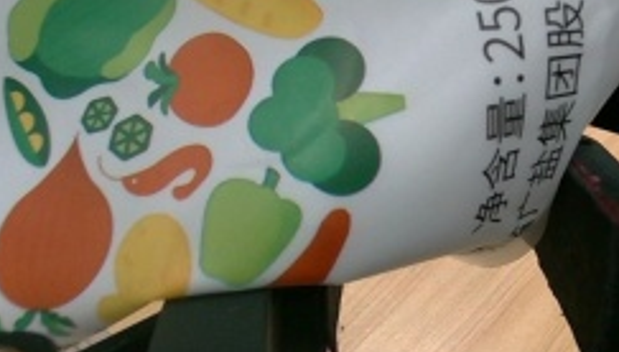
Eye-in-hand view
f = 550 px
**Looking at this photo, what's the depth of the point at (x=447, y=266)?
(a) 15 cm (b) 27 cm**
(b)

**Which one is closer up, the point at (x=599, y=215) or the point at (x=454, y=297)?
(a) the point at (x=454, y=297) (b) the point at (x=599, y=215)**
(b)

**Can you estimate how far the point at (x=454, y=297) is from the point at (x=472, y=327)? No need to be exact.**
2 cm

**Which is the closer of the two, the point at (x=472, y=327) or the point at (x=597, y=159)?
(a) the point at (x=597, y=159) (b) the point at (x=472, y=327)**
(a)

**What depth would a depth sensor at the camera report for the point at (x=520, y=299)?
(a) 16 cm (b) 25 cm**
(b)

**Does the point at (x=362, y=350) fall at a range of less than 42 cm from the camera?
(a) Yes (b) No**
(a)

